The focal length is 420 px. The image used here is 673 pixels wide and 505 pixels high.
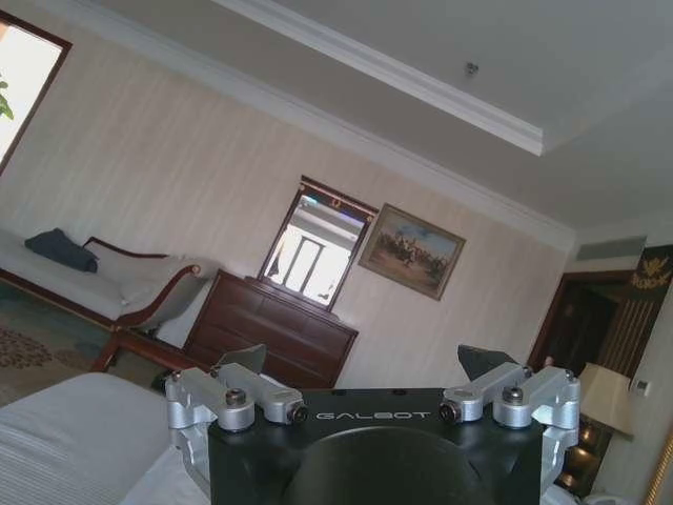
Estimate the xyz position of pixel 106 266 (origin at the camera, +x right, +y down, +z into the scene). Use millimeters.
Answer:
(-1881, 64, 3334)

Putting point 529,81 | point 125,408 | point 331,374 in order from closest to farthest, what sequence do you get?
point 125,408 → point 529,81 → point 331,374

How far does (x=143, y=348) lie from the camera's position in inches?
62.92

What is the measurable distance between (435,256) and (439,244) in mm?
107

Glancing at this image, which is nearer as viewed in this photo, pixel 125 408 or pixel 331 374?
pixel 125 408

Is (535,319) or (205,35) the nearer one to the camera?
(205,35)

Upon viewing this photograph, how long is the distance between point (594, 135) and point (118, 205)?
3544mm

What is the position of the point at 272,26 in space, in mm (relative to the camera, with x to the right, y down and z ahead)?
(-434, -1506, 2679)

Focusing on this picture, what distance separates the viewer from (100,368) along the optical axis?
152.3 centimetres

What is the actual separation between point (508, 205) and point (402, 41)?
187.9 cm

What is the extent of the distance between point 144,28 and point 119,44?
0.29 metres

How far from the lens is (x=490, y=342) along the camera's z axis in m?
3.64

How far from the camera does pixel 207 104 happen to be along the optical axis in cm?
362.0

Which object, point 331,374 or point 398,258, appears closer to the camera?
point 331,374

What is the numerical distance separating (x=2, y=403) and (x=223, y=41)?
2.71 metres

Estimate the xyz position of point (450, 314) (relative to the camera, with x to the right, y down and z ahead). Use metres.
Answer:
(0.972, 0.485, 3.644)

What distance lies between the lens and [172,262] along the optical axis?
3.07 metres

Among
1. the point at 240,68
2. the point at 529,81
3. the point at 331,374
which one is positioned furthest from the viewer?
the point at 240,68

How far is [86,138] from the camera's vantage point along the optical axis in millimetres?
3519

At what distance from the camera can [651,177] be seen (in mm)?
2545

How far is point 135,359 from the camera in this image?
2999 millimetres

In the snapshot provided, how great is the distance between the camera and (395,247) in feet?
11.97

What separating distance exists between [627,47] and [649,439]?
201.9cm
